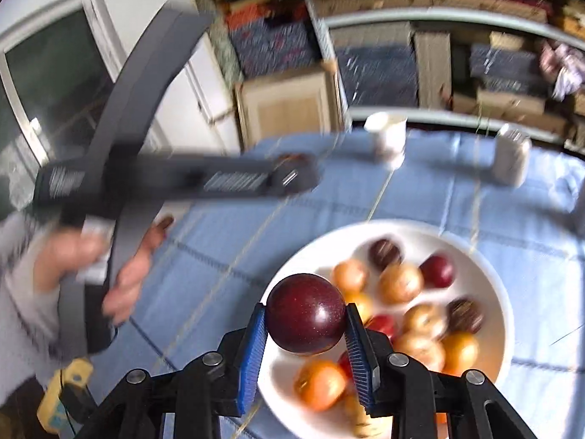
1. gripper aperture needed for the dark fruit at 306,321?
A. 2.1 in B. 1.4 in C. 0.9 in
B.
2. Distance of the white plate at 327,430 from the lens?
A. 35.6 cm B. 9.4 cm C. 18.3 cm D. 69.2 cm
C.
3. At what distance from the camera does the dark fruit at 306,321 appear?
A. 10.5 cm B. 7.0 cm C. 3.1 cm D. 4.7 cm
A.
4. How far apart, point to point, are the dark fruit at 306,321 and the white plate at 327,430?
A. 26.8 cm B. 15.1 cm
B.
